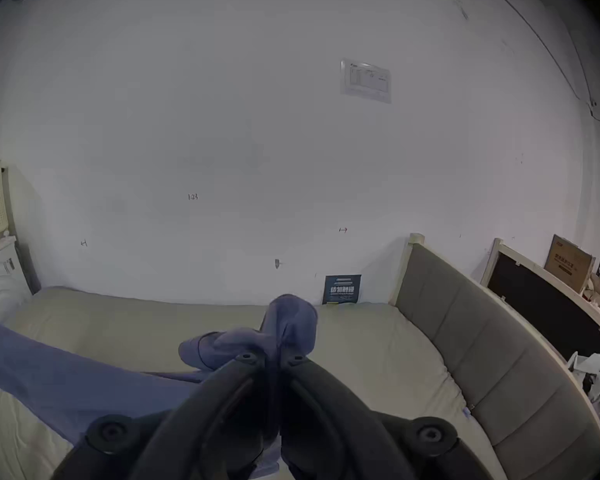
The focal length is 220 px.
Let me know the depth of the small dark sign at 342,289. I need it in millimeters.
1014 millimeters
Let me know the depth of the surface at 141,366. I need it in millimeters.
497 millimeters
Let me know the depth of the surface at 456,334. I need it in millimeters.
568 millimeters
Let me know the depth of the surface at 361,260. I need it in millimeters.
984 millimeters
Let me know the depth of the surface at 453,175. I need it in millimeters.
921 millimeters
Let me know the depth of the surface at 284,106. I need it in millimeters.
719 millimeters
